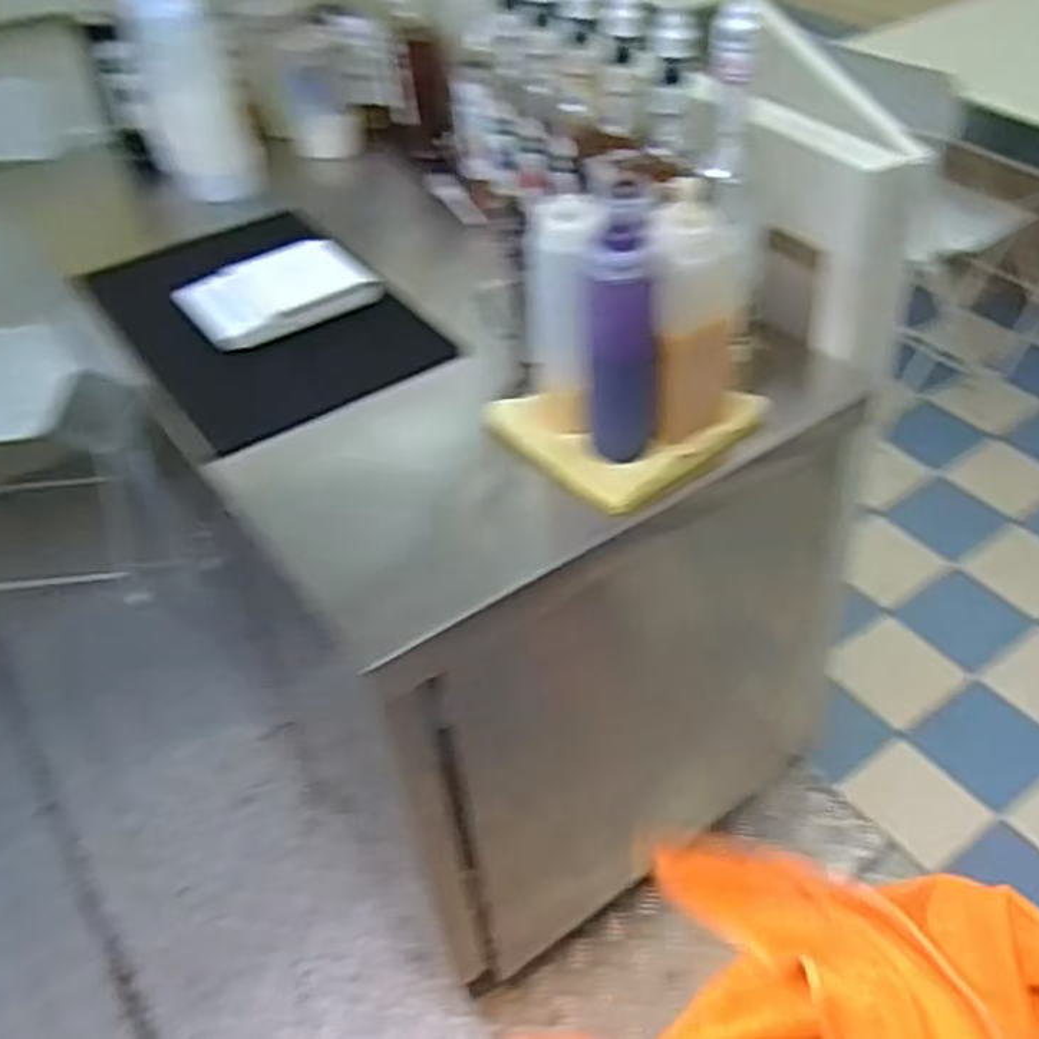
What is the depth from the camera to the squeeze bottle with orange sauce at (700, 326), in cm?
90.2
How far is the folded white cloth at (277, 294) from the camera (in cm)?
117.2
